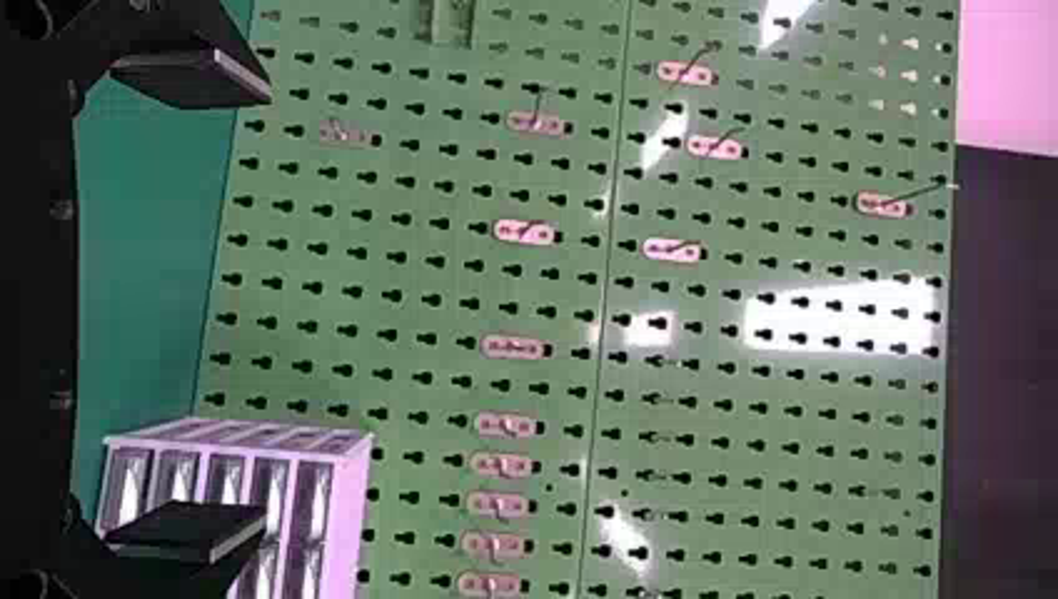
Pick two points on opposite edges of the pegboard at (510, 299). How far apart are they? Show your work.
Actual span: about 98.7 cm
Endpoints: (213, 299), (944, 299)
Span in the image = 944 - 213 = 731 px
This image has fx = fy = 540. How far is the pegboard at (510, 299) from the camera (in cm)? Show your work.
Depth = focal length * actual span / span in the image = 540 * 98.7 / 731 = 72.9 cm
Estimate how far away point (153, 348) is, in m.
0.566
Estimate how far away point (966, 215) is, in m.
0.839
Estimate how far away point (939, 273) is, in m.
0.756
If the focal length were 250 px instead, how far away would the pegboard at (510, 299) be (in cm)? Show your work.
Depth = focal length * actual span / span in the image = 250 * 98.7 / 731 = 33.8 cm
